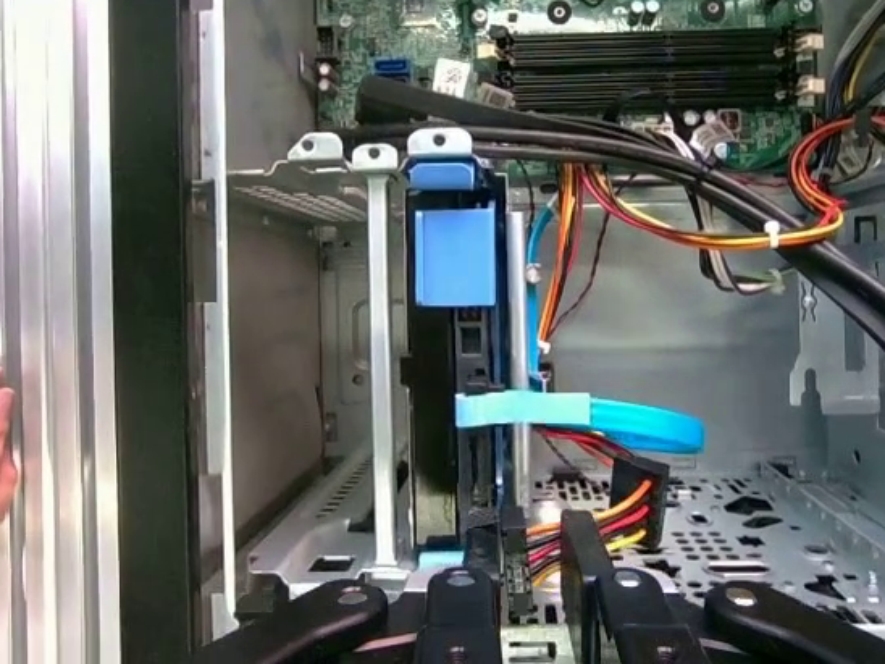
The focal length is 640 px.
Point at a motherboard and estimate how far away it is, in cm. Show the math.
Position in the image: (653, 8)
Edges: (318, 29), (813, 29)
Apparent size = 813 - 318 = 495 px
True size ≈ 23.5 cm
Depth = focal length * true size / apparent size = 640 * 23.5 / 495 = 30.4 cm
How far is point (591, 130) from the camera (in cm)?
24.9
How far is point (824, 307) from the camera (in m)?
0.264
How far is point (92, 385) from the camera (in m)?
0.336
